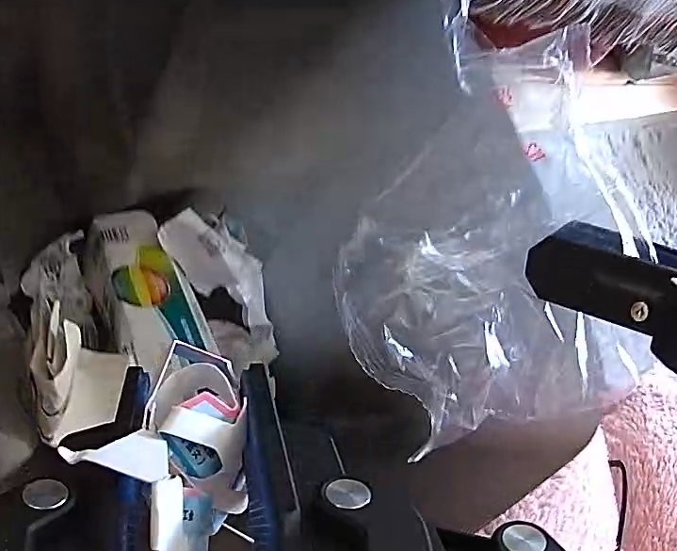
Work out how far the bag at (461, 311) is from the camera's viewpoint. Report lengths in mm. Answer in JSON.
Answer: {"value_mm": 174}
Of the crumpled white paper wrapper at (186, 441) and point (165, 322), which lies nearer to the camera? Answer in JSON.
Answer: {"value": "crumpled white paper wrapper at (186, 441)"}
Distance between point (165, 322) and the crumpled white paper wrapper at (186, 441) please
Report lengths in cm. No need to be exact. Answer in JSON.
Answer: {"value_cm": 18}
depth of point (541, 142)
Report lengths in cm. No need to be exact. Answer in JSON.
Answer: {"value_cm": 18}
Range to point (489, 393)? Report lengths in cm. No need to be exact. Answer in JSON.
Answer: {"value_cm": 17}
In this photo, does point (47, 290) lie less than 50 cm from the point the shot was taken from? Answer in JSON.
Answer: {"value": true}
